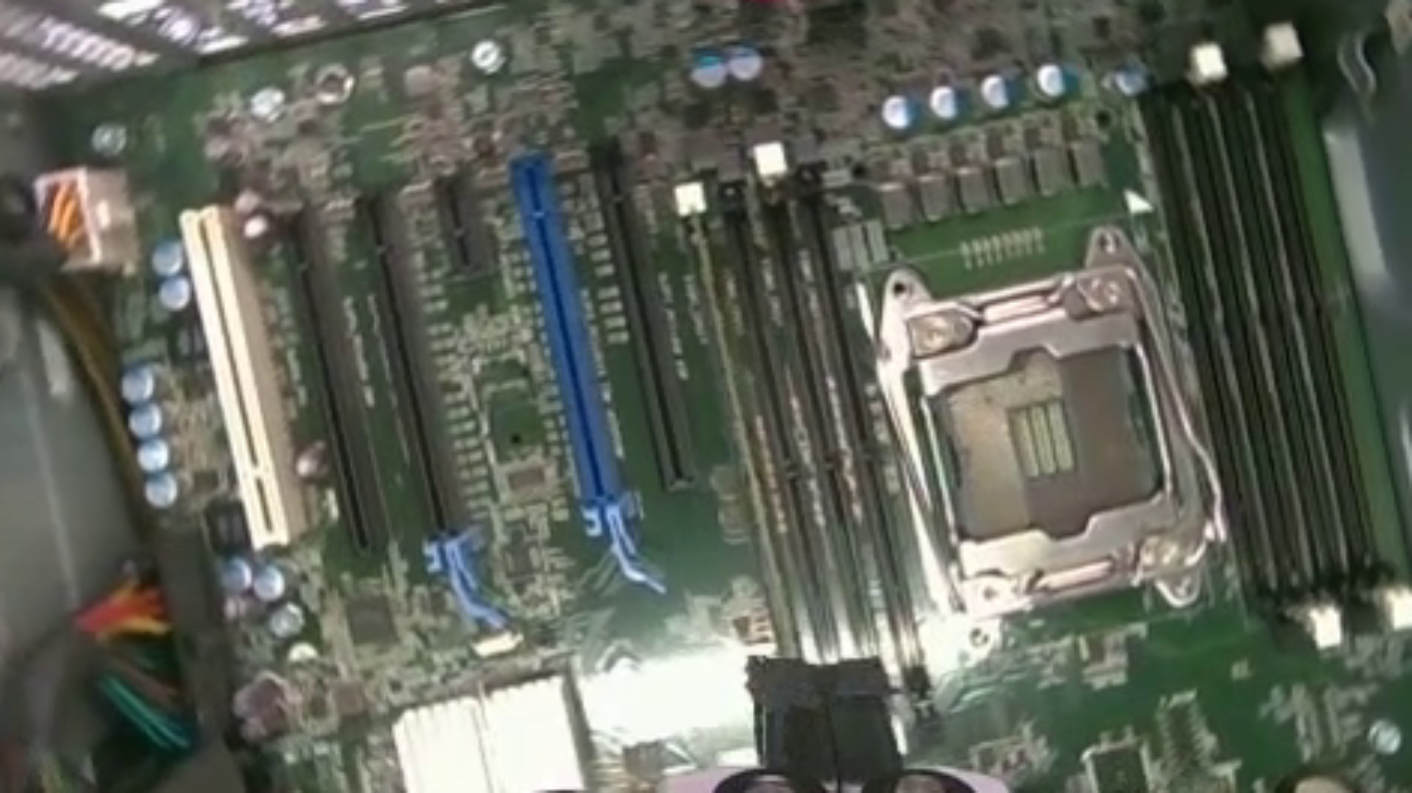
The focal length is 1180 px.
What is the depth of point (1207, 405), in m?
0.31
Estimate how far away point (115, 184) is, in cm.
30.0
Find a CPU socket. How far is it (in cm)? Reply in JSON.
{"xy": [1036, 396], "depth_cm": 31.1}
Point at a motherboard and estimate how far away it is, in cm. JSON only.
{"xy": [629, 336], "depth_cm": 30.3}
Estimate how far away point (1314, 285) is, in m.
0.31
